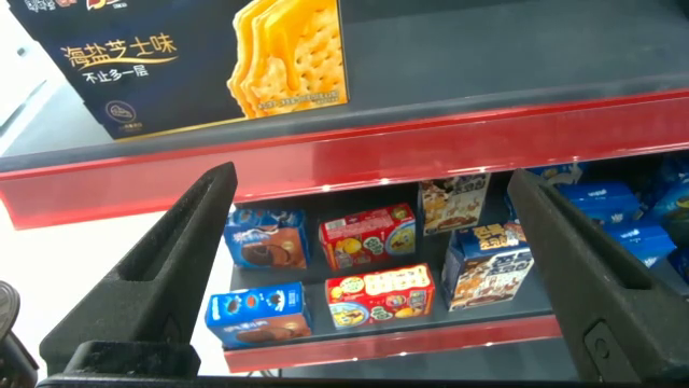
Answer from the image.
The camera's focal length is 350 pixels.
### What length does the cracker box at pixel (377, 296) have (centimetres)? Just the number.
13.9

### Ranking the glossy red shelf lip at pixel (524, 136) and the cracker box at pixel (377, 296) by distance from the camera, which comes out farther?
cracker box

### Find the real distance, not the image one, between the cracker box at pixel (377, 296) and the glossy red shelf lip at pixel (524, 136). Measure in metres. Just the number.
0.299

